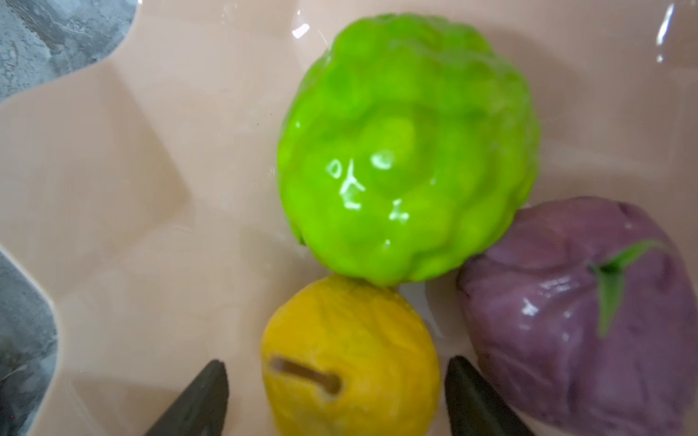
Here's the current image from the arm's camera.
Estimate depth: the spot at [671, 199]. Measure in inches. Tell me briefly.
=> In this image, the depth of the spot at [671, 199] is roughly 4.1 inches.
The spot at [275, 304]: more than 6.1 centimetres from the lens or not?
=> Yes
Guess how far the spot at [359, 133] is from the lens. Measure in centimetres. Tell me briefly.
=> The estimated depth of the spot at [359, 133] from the camera is 6.0 centimetres.
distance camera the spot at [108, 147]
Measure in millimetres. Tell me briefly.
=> The spot at [108, 147] lies at roughly 94 millimetres from the camera.
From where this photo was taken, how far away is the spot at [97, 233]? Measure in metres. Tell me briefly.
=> The range from the camera to the spot at [97, 233] is 0.093 metres.
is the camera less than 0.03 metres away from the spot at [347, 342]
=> No
